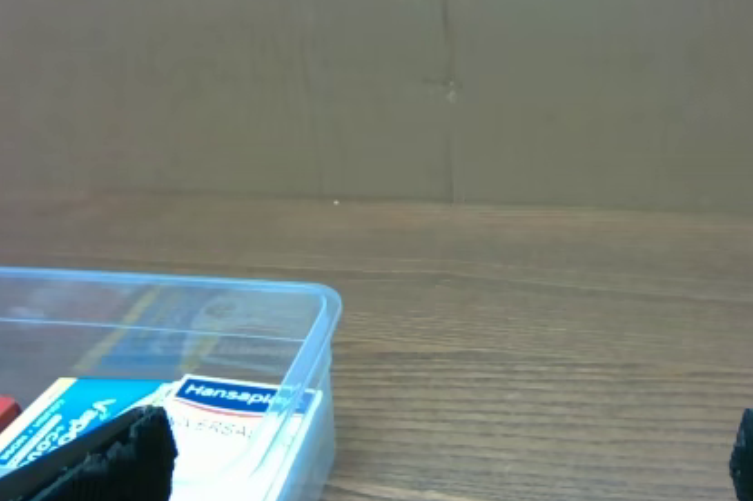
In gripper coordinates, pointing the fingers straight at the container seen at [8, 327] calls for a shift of 26 centimeters left and 13 centimeters down.
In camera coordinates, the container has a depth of 35 centimeters.
